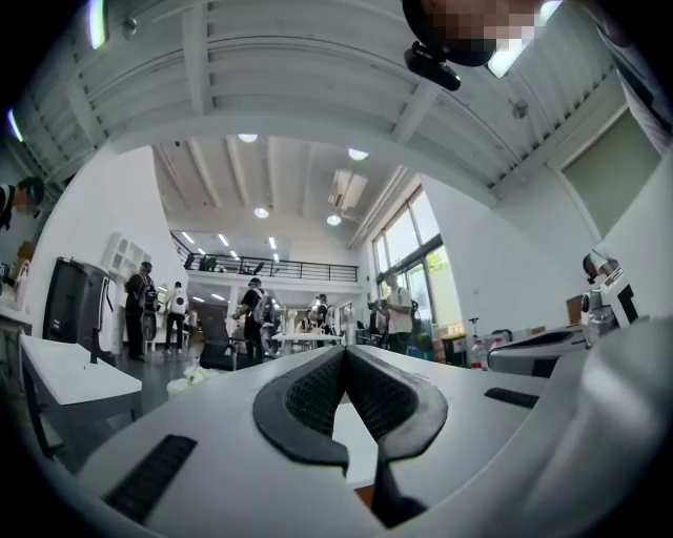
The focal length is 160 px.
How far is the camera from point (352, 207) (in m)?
5.942

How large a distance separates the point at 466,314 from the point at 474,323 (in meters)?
0.524

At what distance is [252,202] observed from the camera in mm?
5891

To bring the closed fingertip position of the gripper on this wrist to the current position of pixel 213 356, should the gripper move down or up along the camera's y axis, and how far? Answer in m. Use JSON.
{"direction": "down", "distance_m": 0.769}

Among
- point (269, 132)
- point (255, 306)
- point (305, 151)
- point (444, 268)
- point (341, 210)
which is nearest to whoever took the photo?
point (269, 132)

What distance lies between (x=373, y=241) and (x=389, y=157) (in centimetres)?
508.3

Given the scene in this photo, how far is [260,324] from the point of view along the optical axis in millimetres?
2043

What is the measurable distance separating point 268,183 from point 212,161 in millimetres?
2124

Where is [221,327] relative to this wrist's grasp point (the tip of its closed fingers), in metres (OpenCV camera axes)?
(-1.315, 0.605, 1.356)

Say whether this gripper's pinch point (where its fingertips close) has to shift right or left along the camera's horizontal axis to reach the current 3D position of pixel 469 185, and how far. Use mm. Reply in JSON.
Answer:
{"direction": "right", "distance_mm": 1608}

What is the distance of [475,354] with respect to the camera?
172.9 cm

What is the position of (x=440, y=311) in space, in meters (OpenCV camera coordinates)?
(2.191, 0.950, 3.066)

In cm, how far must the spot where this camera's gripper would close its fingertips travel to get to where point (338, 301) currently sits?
687.8

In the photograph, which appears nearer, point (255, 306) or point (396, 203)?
point (255, 306)

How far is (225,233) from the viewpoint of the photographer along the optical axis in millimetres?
5473

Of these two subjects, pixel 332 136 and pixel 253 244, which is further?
pixel 253 244

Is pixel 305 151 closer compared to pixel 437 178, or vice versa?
pixel 437 178

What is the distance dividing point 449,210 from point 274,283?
5.724m

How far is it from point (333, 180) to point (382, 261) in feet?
10.665

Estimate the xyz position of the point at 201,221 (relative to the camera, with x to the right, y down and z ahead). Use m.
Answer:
(-5.712, -1.948, 5.231)

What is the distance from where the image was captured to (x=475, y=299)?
6.862 feet

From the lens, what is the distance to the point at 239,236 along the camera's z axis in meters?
5.635

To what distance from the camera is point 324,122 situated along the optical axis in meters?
1.035

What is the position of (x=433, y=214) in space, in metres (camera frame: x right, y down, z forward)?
(2.279, -1.289, 3.411)

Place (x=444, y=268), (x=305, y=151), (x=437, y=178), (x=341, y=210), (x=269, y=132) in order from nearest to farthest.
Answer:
1. (x=269, y=132)
2. (x=437, y=178)
3. (x=444, y=268)
4. (x=305, y=151)
5. (x=341, y=210)

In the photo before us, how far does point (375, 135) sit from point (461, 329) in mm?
3278

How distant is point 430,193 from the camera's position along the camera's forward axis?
3164 millimetres
